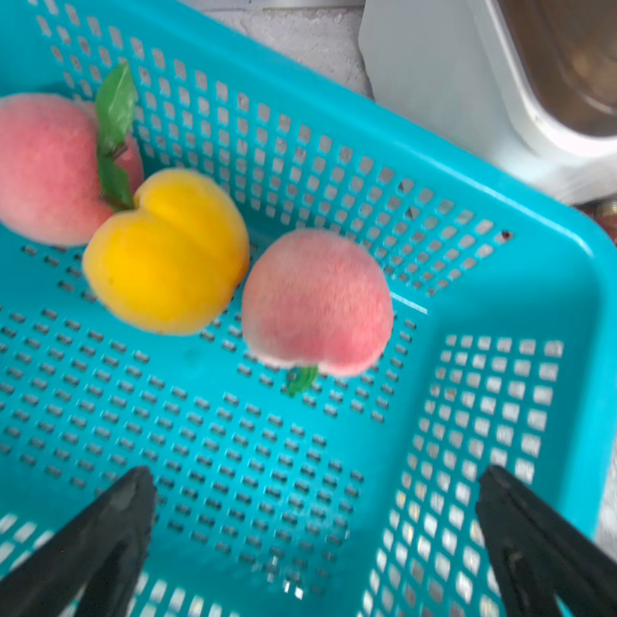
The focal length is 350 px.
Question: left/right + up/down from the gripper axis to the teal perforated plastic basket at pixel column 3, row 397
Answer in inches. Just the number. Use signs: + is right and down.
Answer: (-7.2, 2.1)

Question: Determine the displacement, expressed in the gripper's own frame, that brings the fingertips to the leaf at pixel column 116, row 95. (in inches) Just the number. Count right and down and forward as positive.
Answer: (-4.0, -3.6, 5.3)

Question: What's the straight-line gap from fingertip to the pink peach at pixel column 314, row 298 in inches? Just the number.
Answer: 3.1

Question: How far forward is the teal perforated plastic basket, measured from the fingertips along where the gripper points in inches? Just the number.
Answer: 3.5

